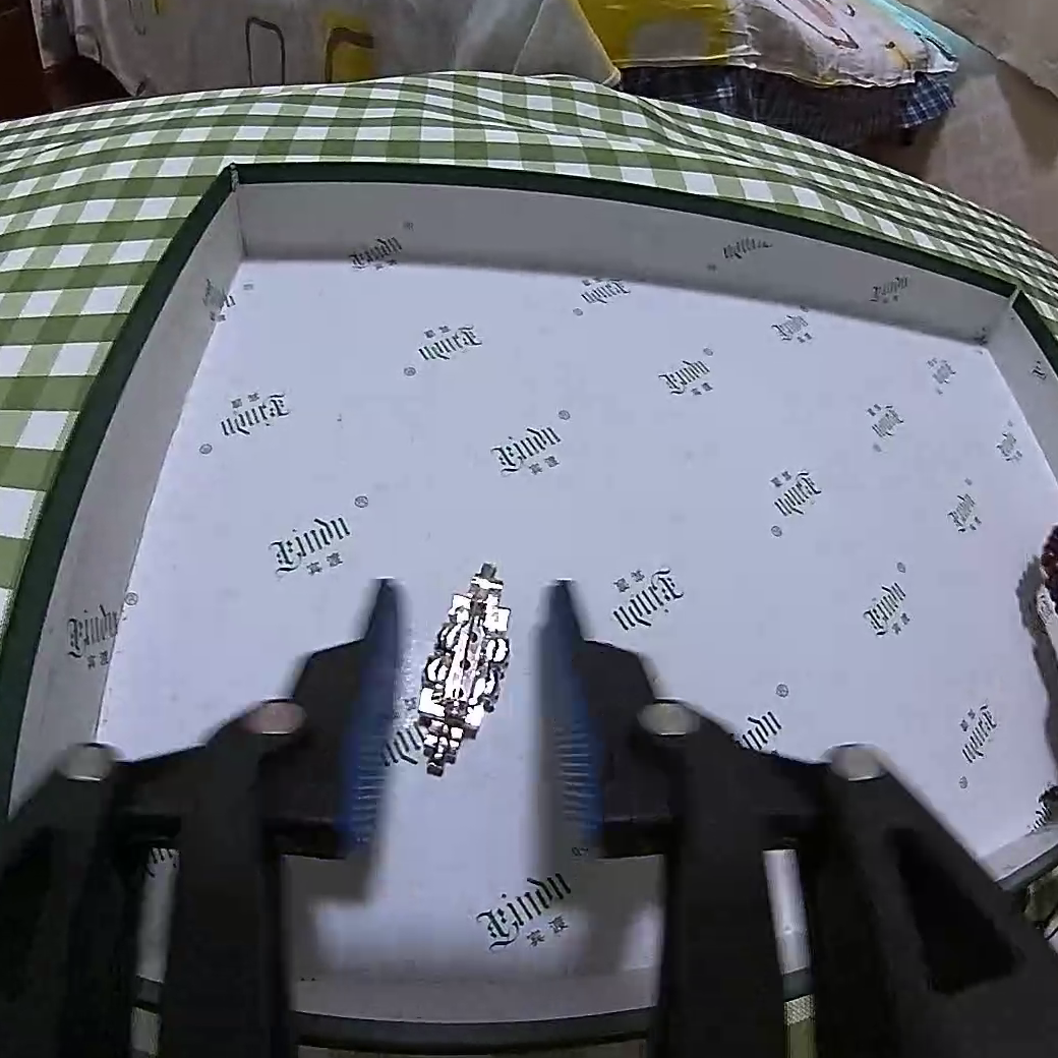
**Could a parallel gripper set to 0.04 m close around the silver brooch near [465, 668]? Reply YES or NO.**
YES

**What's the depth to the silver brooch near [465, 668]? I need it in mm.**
125

